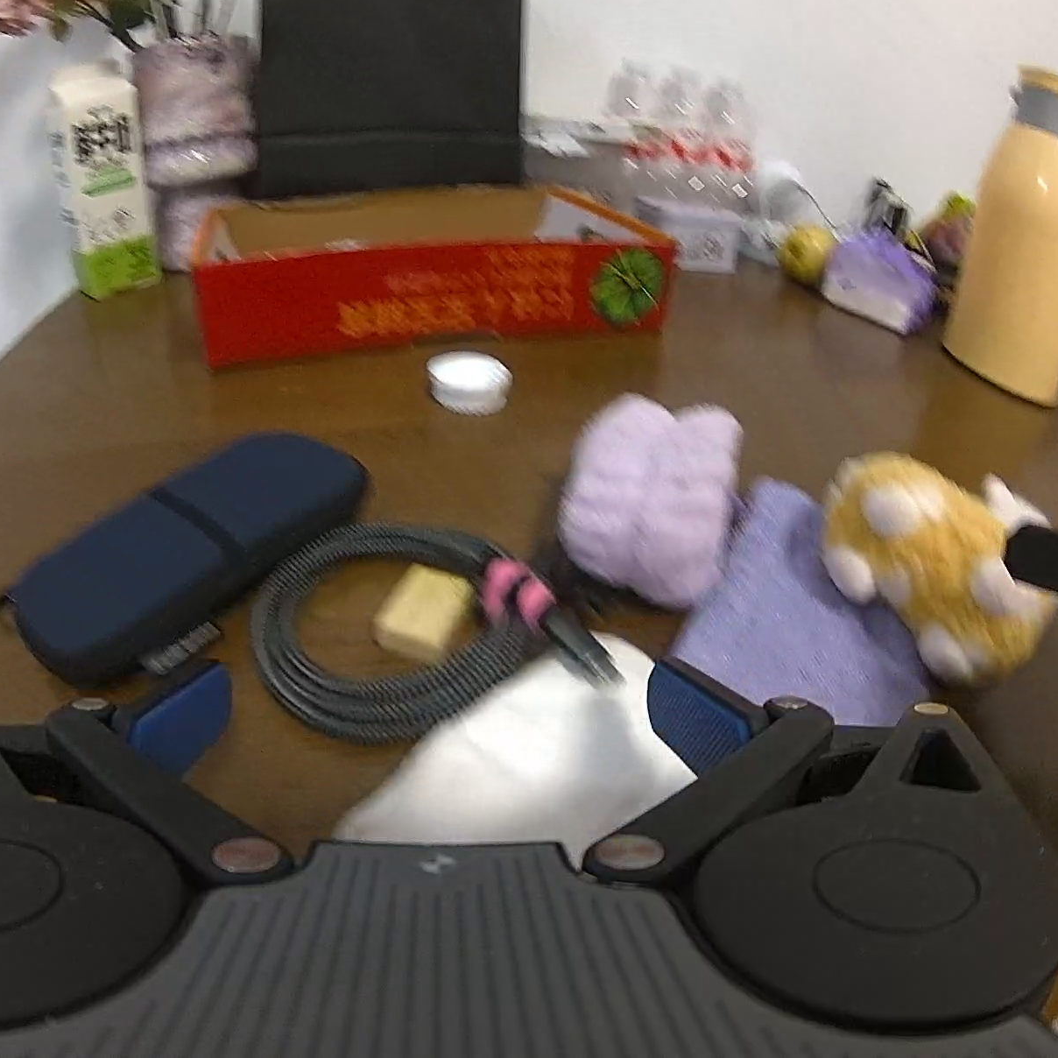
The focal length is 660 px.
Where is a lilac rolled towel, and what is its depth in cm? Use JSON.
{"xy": [654, 498], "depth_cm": 20.8}
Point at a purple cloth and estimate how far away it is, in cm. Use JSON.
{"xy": [794, 621], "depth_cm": 21.2}
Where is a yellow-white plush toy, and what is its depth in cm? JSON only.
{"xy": [917, 568], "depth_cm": 18.2}
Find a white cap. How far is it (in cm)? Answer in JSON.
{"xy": [468, 382], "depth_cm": 33.9}
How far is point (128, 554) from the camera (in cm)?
20.3
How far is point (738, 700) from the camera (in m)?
0.11
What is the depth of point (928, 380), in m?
0.42
